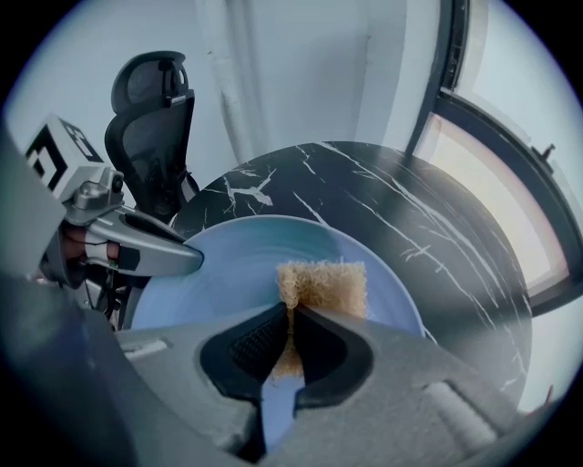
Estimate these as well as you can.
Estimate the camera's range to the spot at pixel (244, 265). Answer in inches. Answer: 5.1 in
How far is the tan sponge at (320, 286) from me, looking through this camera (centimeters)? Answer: 10.5 cm
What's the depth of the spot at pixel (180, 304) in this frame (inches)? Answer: 4.3 in
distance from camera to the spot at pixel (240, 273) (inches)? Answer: 5.0 in
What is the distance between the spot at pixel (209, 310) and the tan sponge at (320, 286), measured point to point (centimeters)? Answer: 10.6 cm
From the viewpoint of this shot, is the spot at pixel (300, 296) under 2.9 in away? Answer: no
